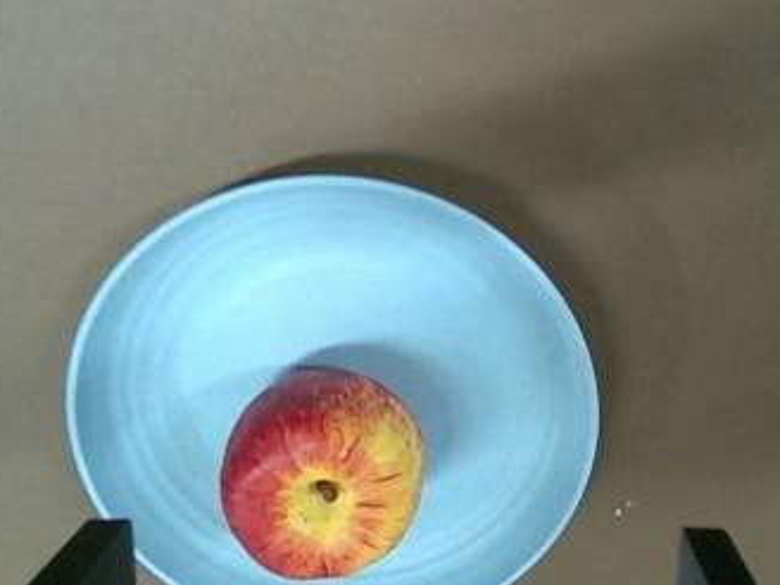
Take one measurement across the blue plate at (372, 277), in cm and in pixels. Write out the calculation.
Real size ~ 19.8 cm
Opposite edges: (70, 406), (598, 406)
Size in pixels = 598 - 70 = 528 px
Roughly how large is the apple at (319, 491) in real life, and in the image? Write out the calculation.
Real size ~ 7.2 cm
Opposite edges: (309, 578), (335, 370)
Size in pixels = sqrt((335 - 309)**2 + (578 - 370)**2) = 210 px
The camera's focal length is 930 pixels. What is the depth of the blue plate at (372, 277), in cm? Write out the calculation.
Depth = focal length * real size / size in pixels = 930 * 19.8 / 528 = 34.9 cm
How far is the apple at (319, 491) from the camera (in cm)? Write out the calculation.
Depth = focal length * real size / size in pixels = 930 * 7.2 / 210 = 31.9 cm
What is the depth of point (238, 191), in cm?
31.5
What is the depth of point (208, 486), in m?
0.38
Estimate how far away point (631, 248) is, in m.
0.35
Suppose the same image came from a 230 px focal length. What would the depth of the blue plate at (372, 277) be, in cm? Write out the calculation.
Depth = focal length * real size / size in pixels = 230 * 19.8 / 528 = 8.6 cm
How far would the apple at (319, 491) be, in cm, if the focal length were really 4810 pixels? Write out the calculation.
Depth = focal length * real size / size in pixels = 4810 * 7.2 / 210 = 164.9 cm
